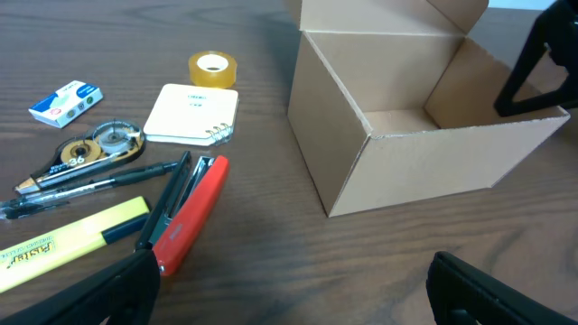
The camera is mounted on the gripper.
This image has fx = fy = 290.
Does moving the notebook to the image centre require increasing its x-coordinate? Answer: yes
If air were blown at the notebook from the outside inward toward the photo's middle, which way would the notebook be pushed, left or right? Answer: right
